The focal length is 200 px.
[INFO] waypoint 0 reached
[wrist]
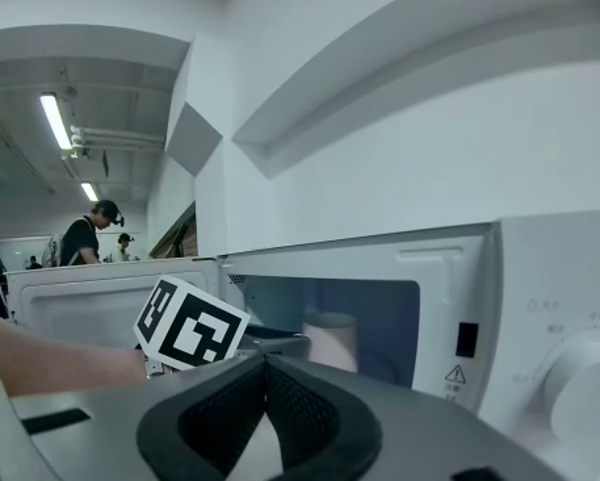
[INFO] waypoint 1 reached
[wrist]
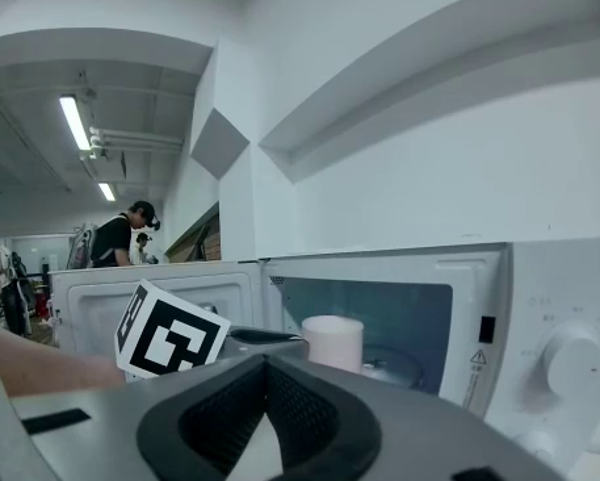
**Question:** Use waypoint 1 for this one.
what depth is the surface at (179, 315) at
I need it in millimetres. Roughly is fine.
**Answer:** It's about 116 mm away.

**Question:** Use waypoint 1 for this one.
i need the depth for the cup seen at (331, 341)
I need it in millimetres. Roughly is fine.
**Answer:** About 222 mm.

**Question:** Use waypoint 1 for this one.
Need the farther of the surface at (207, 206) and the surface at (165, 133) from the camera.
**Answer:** Probably the surface at (165, 133).

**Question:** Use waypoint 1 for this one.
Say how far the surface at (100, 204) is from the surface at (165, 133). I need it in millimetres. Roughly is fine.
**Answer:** Around 3381 mm, point to point.

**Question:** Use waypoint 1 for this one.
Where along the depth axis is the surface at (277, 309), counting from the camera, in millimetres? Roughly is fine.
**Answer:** Approximately 372 mm.

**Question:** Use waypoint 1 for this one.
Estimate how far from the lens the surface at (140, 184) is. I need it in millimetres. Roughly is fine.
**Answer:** 3754 mm.

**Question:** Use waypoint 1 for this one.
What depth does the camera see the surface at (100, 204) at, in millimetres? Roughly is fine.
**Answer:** I'd estimate 3670 mm.

